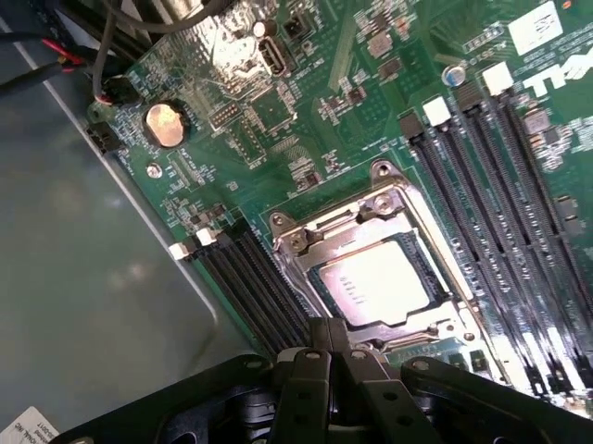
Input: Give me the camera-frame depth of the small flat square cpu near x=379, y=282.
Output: Approximately 6.7 in
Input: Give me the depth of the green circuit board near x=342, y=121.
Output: Approximately 5.9 in
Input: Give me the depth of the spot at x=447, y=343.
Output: Approximately 7.1 in
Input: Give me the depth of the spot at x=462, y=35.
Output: Approximately 5.0 in
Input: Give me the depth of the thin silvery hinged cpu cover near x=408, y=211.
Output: Approximately 6.1 in
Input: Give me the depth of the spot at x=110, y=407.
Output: Approximately 5.7 in
